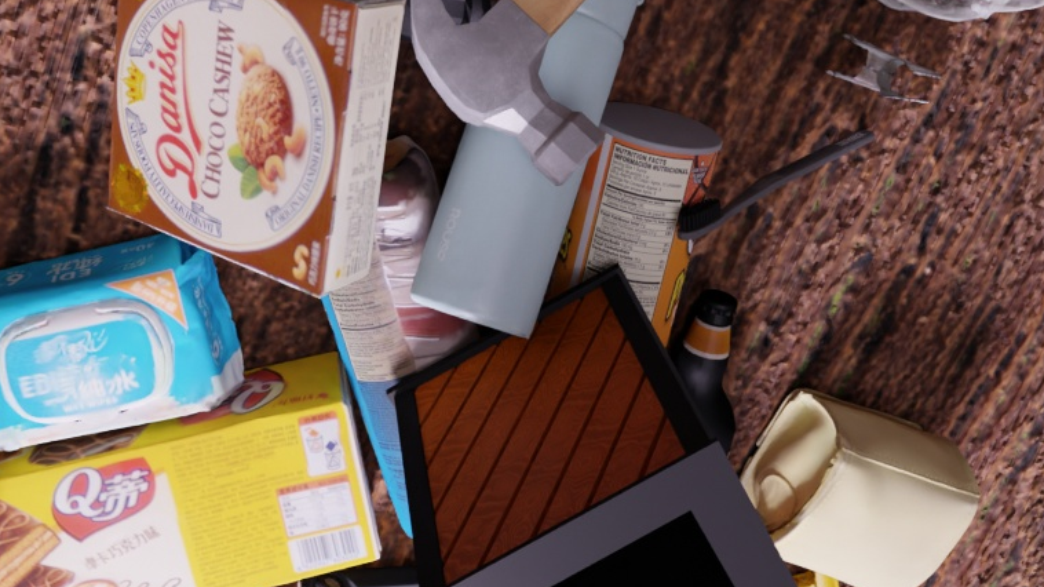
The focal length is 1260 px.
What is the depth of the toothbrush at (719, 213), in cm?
70.6
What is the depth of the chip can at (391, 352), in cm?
70.1
